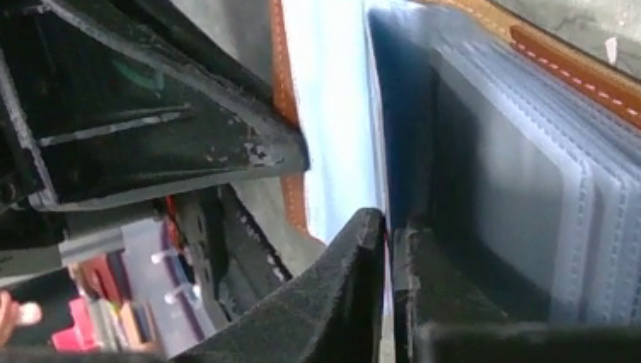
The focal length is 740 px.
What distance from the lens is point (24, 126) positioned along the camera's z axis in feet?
0.764

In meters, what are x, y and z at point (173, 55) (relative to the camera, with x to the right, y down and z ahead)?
(-0.043, -0.038, 0.226)

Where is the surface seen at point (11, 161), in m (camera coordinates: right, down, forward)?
(-0.094, -0.007, 0.243)

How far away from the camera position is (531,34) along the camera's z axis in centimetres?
12.8

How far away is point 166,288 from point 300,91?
37.6 cm

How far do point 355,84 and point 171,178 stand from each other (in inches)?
3.31

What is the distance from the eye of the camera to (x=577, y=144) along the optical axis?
106 millimetres

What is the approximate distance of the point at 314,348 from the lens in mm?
80

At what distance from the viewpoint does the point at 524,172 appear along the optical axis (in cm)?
11.9

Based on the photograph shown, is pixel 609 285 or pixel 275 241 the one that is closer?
pixel 609 285

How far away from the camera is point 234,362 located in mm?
77

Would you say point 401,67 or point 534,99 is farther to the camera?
point 401,67

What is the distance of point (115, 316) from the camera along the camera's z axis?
923 millimetres

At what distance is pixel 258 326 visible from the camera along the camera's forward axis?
90mm

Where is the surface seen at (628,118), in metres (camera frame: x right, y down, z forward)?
(0.047, -0.010, 0.109)

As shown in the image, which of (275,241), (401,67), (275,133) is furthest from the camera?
(275,241)

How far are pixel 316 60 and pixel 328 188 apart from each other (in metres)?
0.040

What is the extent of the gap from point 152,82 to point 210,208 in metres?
0.157

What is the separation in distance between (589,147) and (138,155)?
6.64 inches

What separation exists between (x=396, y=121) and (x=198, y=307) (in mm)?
367

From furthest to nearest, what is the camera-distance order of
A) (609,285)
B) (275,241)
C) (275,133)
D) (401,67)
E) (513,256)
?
(275,241), (275,133), (401,67), (513,256), (609,285)

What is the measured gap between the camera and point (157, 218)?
18.04 inches
